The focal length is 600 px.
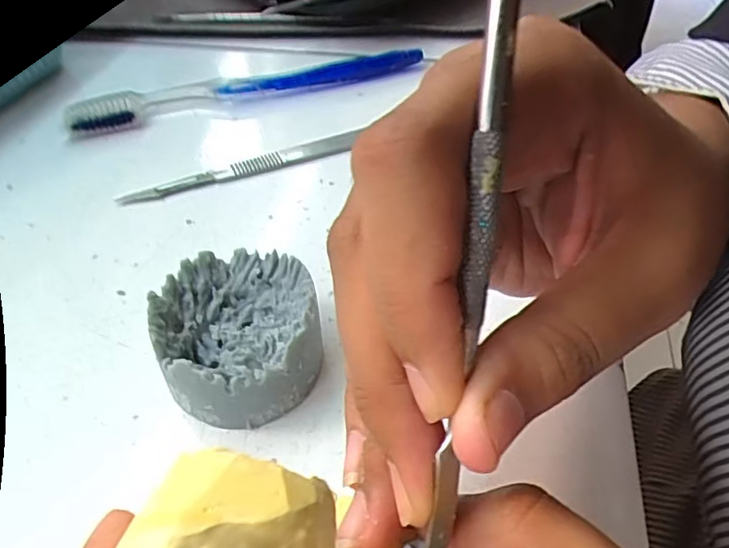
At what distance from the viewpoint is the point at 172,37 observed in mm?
375

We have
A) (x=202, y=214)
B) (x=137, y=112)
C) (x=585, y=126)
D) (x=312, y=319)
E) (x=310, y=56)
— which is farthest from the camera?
(x=310, y=56)

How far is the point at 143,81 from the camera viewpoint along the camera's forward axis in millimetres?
396

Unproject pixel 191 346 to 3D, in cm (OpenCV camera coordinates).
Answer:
(-5.4, 2.3, 18.7)

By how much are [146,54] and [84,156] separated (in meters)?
0.120

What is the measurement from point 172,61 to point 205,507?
370 millimetres

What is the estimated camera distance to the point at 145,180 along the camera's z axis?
32.0 cm

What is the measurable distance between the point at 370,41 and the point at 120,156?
0.541 ft

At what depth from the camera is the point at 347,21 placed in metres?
0.357

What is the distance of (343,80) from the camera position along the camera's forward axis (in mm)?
324

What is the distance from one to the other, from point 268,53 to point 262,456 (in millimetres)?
274

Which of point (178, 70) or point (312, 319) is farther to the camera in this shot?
point (178, 70)

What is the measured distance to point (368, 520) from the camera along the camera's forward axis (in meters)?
0.105

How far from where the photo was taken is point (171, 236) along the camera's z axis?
24.1 cm

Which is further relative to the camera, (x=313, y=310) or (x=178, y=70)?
(x=178, y=70)

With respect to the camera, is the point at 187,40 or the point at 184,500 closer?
the point at 184,500

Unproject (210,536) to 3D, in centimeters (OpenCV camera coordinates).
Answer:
(-1.7, 2.9, 6.6)

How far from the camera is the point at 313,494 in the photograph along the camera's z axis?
7.3 centimetres

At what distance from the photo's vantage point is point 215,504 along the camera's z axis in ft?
0.224

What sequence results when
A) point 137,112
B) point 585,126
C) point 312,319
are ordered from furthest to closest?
point 137,112 → point 312,319 → point 585,126

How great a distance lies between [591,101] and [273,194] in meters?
0.173

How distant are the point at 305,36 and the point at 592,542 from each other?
0.337m

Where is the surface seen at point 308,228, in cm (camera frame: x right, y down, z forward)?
(-2.3, -1.9, 24.5)
